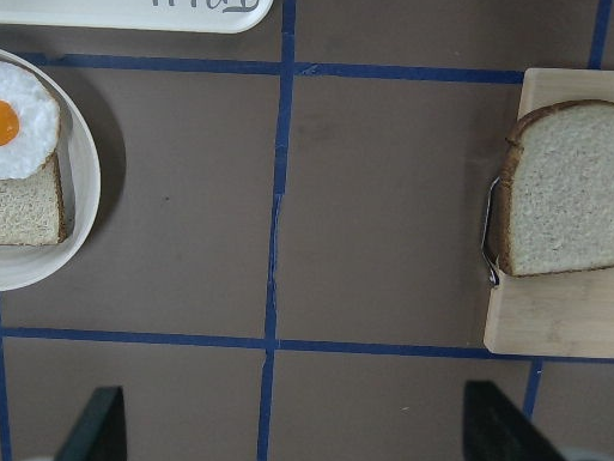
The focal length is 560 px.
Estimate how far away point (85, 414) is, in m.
0.128
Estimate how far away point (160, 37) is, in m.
0.431
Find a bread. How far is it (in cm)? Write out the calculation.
Position in the image: (564, 177)
Opposite edges: (563, 103), (563, 271)
Apparent span = 271 - 103 = 168 px
True span ≈ 13.2 cm
Distance from the camera = focal length × true span / apparent span = 560 × 13.2 / 168 = 44.0 cm
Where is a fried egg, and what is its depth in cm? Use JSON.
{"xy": [0, 117], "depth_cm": 41.8}
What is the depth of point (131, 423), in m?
0.517
